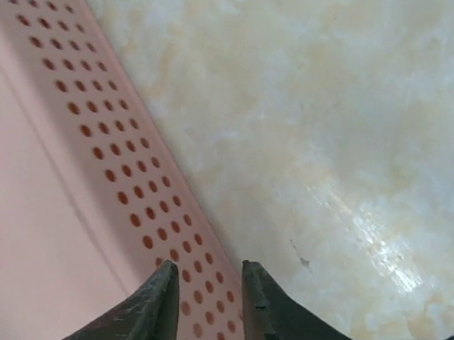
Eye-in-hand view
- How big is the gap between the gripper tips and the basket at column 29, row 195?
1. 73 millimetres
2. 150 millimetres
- 2.
